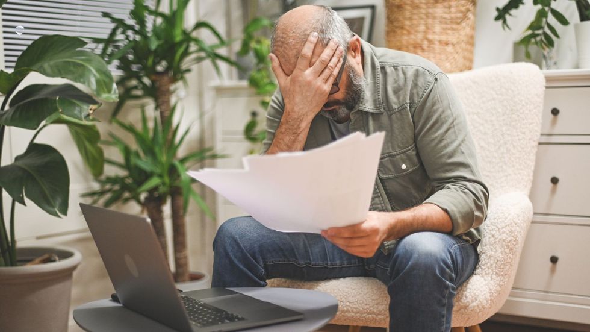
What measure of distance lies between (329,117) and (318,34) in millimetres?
228

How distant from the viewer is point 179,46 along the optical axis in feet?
6.91

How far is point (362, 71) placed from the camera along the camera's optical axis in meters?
1.29

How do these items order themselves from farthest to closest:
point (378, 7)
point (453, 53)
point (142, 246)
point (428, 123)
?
point (378, 7), point (453, 53), point (428, 123), point (142, 246)

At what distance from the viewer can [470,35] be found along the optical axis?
1919 millimetres

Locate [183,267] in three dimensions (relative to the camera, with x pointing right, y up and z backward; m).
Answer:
(-0.44, -0.40, -2.21)

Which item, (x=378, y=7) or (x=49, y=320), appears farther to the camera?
(x=378, y=7)

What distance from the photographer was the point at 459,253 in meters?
1.08

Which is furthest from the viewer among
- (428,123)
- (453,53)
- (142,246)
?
(453,53)

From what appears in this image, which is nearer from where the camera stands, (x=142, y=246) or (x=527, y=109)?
(x=142, y=246)

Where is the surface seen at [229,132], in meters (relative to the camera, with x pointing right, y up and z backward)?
(-0.27, 0.14, -2.36)

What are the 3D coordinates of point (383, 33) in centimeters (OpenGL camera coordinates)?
(36, 54, -229)

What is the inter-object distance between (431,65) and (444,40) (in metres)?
0.62

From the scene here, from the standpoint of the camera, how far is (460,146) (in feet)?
3.84

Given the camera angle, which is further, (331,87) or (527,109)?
(527,109)

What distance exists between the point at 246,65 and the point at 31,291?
1342mm

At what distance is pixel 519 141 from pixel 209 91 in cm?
155

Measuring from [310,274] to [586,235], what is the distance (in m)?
0.97

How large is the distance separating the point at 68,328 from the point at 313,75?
4.19 ft

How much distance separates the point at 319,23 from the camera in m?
1.19

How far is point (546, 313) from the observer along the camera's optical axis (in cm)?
174

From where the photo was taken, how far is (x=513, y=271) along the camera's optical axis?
1209mm

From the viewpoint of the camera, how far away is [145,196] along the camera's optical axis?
90.8 inches
